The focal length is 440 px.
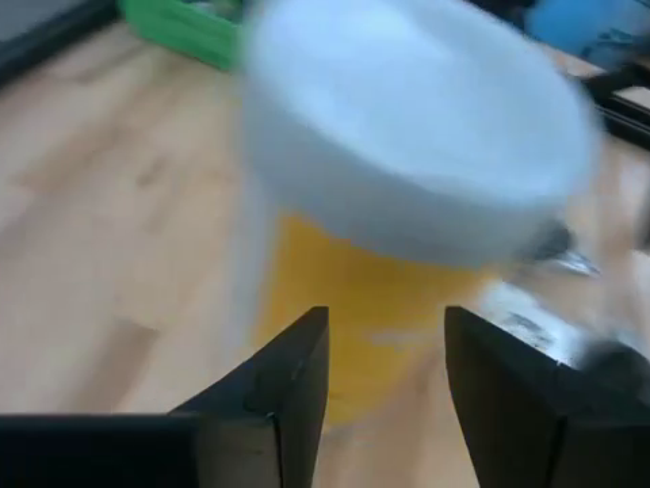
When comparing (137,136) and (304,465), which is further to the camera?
(137,136)

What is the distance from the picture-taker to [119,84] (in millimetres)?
406

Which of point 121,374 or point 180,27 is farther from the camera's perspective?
point 180,27

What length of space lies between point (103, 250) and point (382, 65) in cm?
25.9

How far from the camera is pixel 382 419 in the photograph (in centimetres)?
27.4

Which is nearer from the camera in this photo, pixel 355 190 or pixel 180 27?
pixel 355 190

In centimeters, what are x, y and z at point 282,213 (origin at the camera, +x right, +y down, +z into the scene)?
(-1.1, -0.8, 11.8)

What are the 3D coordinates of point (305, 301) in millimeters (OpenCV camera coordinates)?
(-6, 18, 139)

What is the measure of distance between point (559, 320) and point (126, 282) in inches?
12.27

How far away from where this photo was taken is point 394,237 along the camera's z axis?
0.348 ft

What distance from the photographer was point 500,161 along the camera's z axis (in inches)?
3.96

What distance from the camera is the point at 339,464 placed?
0.833ft

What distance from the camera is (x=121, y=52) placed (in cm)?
43.3

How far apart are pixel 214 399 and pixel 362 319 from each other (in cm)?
8.2

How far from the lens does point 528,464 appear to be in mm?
64

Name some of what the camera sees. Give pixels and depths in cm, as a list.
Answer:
- tall yellow tub (405, 151): 9.4 cm

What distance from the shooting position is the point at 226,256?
0.322m

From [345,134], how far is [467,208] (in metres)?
0.032
